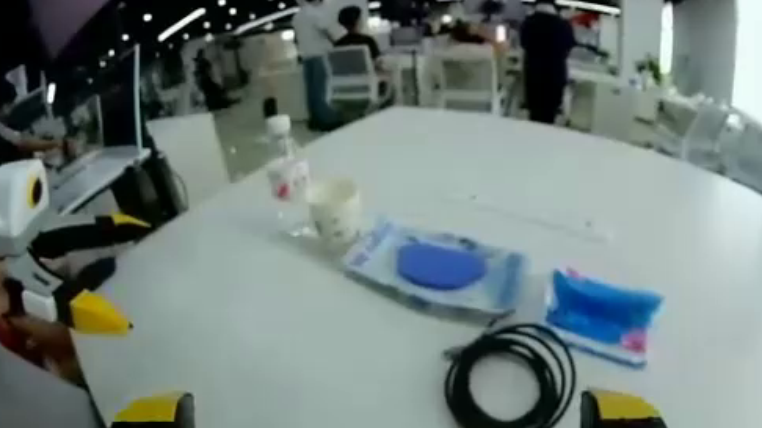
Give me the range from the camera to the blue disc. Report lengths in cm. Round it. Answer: 38
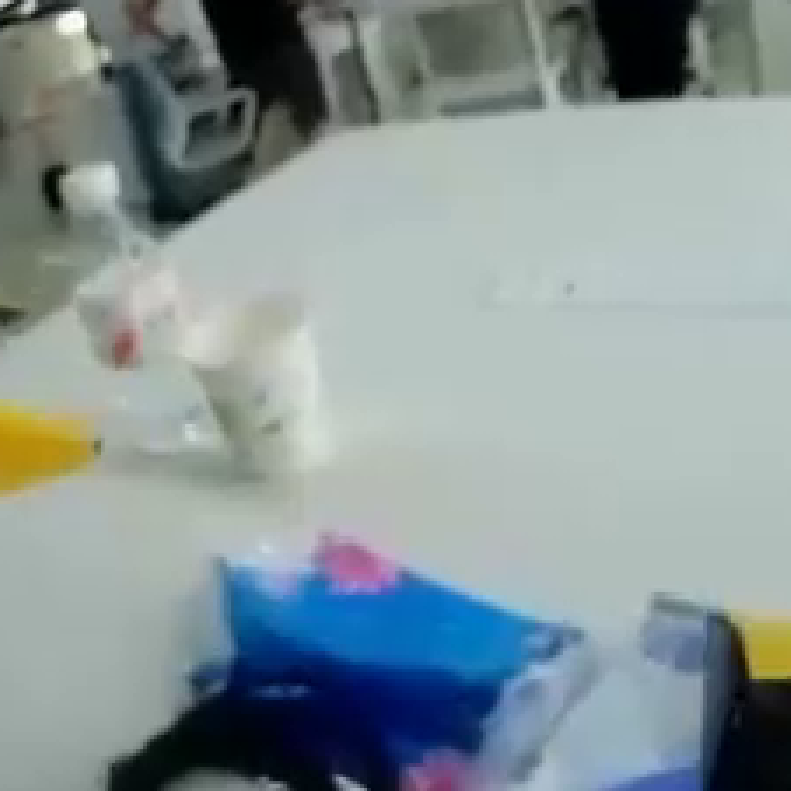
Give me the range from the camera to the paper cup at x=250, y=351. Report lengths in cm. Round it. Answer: 40
